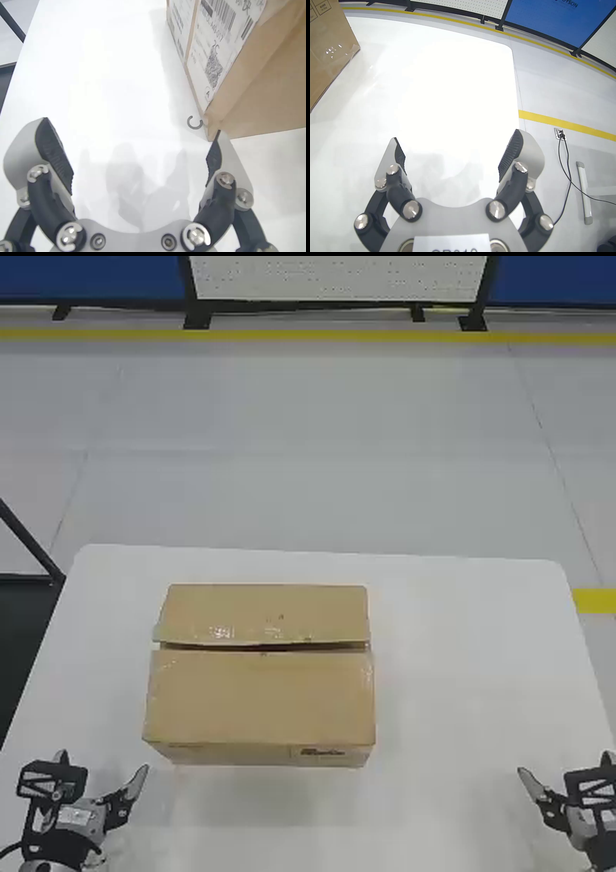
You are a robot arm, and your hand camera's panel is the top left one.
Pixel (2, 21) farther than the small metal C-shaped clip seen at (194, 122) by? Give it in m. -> about 1.155 m
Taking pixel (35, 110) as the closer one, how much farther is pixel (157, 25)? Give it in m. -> about 0.064 m
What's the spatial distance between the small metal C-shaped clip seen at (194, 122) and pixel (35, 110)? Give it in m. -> about 0.223 m
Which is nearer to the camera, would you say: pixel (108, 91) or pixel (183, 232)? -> pixel (183, 232)
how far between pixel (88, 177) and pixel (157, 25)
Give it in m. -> about 0.269 m
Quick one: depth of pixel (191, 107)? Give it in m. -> about 0.222 m
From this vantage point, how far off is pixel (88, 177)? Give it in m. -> about 0.186 m
